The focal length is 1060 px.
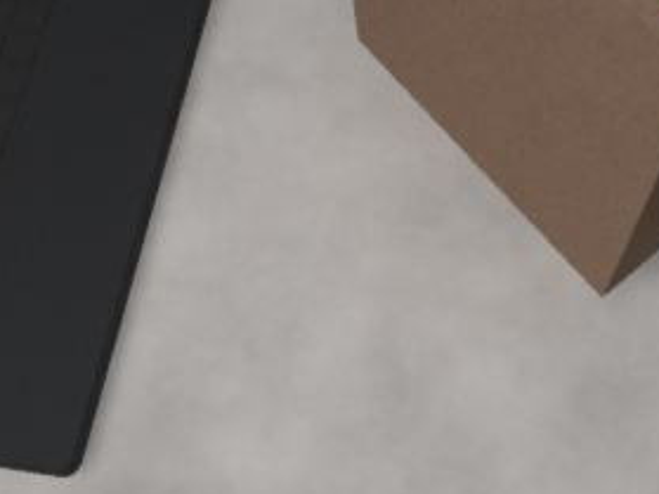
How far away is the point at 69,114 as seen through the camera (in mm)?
581

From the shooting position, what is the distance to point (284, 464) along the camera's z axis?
51.4 cm

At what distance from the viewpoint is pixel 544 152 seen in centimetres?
47.2

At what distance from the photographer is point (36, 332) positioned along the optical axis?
538 millimetres

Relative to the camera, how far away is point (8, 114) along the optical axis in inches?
22.97
